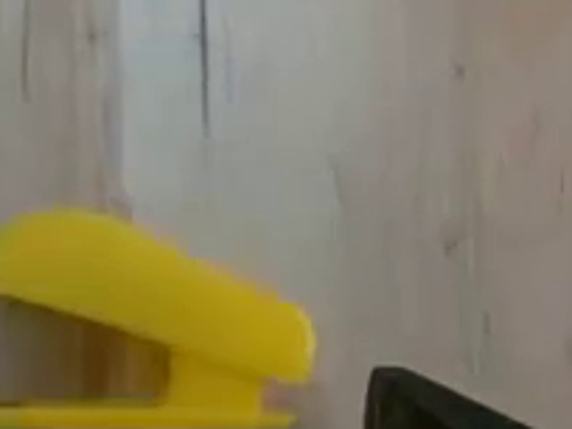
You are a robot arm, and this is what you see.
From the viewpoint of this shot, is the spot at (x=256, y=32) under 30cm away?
Yes.

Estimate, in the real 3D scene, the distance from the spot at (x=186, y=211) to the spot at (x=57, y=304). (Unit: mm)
They're about 23mm apart.

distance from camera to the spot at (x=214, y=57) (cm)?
It's 12.0cm away.

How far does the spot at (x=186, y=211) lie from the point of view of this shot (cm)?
I'd estimate 11.7cm.

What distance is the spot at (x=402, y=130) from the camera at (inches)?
I'd say 4.9in.

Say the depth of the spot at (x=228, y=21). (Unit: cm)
Its depth is about 12.1cm.

